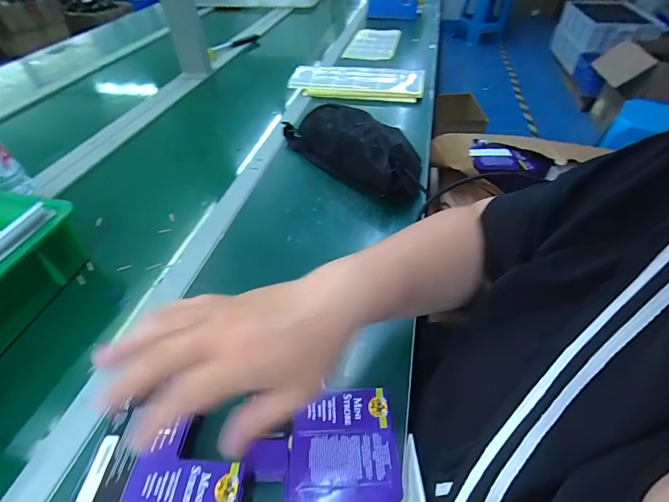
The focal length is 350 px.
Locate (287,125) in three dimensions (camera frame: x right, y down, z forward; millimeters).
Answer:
(-96, -257, 716)

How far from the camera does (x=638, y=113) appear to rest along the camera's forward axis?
1.325 m

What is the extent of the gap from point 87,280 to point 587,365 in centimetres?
57.5

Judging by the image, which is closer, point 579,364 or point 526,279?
point 579,364

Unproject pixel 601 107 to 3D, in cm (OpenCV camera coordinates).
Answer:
(152.2, -81.4, 198.6)

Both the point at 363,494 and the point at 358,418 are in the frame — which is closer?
the point at 363,494

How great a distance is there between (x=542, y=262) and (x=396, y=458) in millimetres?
210

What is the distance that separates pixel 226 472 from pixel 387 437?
0.142 m

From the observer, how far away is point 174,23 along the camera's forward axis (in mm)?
970

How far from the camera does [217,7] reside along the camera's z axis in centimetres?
153.3

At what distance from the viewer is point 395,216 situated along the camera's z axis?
559mm

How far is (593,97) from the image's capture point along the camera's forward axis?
2210 mm

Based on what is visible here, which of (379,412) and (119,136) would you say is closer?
(379,412)

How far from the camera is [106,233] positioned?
1.233 meters

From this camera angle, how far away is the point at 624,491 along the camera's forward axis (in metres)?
0.160

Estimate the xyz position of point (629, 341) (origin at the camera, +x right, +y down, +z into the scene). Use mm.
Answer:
(159, 49, 187)

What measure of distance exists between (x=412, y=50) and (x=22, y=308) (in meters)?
1.250

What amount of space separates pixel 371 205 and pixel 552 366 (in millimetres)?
393

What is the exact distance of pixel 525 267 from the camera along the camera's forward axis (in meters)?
0.247

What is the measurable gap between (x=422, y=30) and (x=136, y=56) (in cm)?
103.0

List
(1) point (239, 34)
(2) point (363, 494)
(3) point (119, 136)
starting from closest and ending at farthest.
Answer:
1. (2) point (363, 494)
2. (3) point (119, 136)
3. (1) point (239, 34)

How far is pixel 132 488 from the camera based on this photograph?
0.919 ft

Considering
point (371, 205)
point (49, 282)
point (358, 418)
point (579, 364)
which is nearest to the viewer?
point (579, 364)
